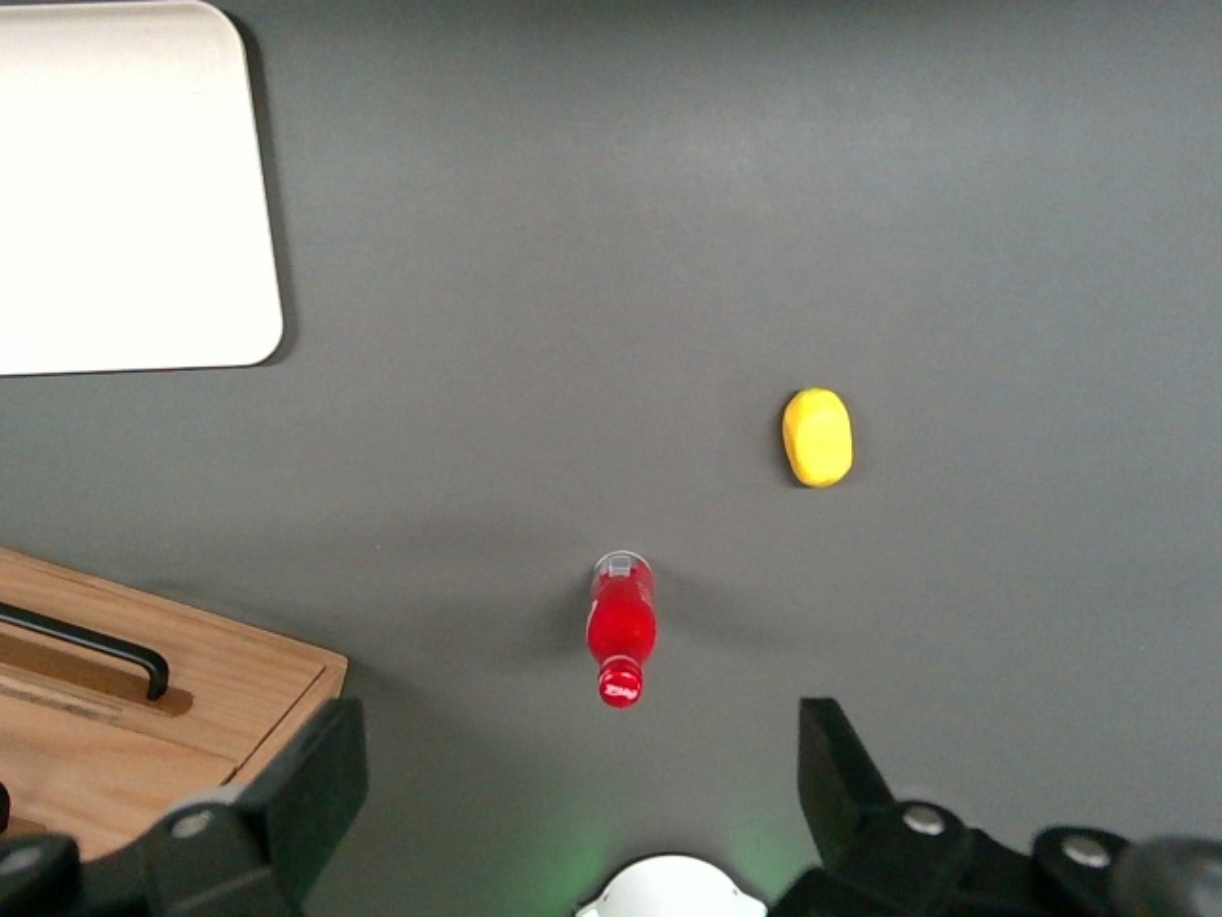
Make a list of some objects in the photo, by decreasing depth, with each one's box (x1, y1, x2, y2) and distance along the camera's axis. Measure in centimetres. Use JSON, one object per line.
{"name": "white tray", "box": [0, 2, 283, 374], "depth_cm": 58.0}
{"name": "yellow oval object", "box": [783, 388, 853, 487], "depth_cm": 57.7}
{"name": "red bottle", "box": [586, 550, 657, 709], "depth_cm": 50.4}
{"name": "wooden drawer cabinet", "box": [0, 548, 348, 858], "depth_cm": 46.6}

